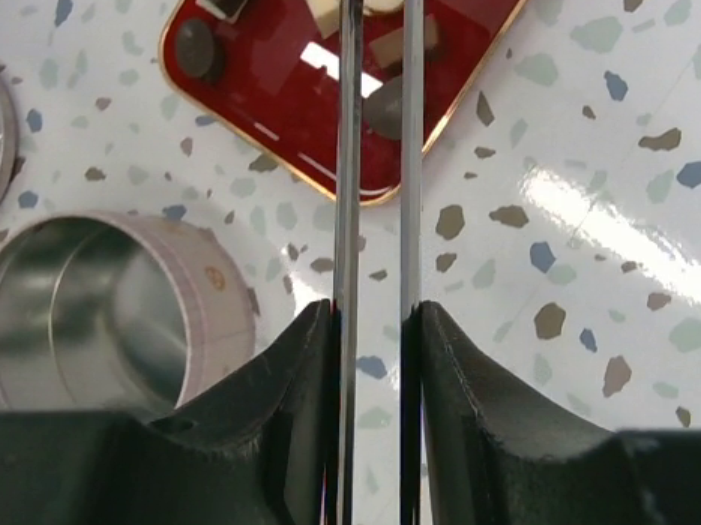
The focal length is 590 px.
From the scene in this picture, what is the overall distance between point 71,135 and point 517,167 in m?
0.276

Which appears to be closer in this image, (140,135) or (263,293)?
(263,293)

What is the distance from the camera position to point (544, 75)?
0.291m

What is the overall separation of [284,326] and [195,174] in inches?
4.10

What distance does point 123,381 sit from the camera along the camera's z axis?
365mm

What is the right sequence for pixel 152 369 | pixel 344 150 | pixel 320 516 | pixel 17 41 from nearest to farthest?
pixel 320 516
pixel 344 150
pixel 152 369
pixel 17 41

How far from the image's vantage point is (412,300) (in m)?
0.153

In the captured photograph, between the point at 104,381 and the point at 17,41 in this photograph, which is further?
the point at 17,41

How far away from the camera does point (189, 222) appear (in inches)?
13.94

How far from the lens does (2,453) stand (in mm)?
34

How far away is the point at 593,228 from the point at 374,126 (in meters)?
0.120

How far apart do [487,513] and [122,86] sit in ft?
1.213

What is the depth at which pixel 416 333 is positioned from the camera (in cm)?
13.8

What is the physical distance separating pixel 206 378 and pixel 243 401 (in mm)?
220

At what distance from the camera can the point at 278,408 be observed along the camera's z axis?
8.2cm

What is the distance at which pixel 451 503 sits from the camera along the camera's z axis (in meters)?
0.082

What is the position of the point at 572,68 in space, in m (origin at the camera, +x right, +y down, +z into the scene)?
(0.111, -0.097, 0.287)

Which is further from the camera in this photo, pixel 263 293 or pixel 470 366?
pixel 263 293

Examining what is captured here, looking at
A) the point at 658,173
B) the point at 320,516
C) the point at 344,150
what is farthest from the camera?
the point at 658,173

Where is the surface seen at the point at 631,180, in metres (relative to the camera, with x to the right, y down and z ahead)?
(0.137, -0.040, 0.280)

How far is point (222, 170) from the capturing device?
34.7 centimetres

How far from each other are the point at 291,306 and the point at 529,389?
0.827 feet

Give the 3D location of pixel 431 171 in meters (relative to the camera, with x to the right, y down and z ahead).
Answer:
(0.043, -0.048, 0.309)
